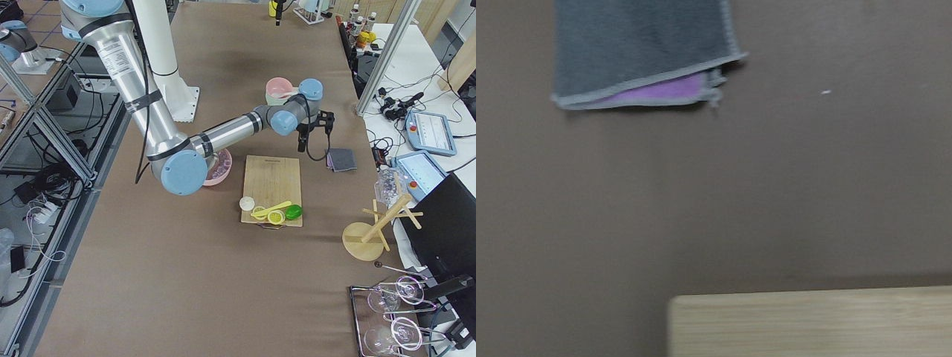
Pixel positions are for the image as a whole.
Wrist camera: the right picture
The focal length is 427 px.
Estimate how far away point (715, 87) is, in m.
0.302
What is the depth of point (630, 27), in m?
0.308
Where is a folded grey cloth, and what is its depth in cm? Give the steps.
Location: (640, 20)
Edges: (555, 25), (732, 25)
Span in the image = 732 - 555 = 177 px
Actual span ~ 13.5 cm
Distance from the camera = focal length * actual span / span in the image = 427 * 13.5 / 177 = 32.6 cm
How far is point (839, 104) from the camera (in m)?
0.289
